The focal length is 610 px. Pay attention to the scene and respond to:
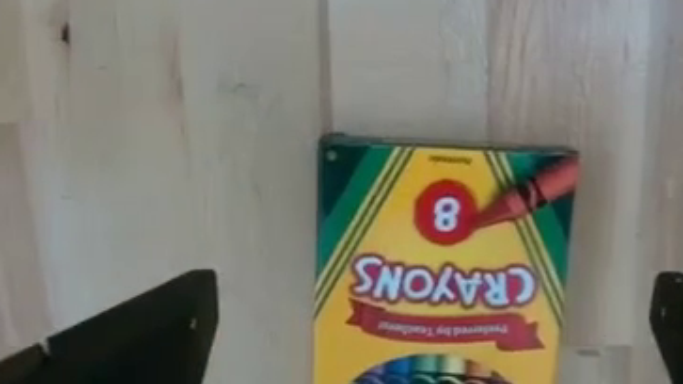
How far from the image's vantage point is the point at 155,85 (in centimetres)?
18.1

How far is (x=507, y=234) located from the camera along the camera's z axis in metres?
0.166

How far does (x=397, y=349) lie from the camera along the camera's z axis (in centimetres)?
17.6

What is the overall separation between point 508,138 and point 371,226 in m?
0.046

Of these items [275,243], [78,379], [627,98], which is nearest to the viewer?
[78,379]

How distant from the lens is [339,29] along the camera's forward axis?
171 millimetres

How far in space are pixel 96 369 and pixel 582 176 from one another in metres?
0.140

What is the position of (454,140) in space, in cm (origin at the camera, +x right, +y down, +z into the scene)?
(3.2, -1.5, 17.3)

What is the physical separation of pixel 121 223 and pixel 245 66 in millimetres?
62

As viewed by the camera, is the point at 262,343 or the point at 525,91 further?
the point at 262,343

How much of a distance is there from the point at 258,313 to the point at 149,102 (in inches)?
2.80

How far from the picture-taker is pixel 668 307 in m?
0.098

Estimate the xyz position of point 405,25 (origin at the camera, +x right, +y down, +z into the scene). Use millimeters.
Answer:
(18, -46, 168)

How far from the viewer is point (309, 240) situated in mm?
184

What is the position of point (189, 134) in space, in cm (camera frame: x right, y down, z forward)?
(-4.4, -1.7, 18.3)

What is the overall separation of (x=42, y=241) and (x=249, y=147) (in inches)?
2.88

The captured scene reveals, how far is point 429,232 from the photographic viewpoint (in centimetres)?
16.9

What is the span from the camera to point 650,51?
0.161 meters

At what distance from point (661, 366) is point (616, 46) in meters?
0.096

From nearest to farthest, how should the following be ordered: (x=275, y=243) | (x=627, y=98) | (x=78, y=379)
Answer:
(x=78, y=379)
(x=627, y=98)
(x=275, y=243)

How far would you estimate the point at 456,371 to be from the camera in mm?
176

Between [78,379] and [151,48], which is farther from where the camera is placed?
[151,48]

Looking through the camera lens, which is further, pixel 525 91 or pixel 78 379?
pixel 525 91
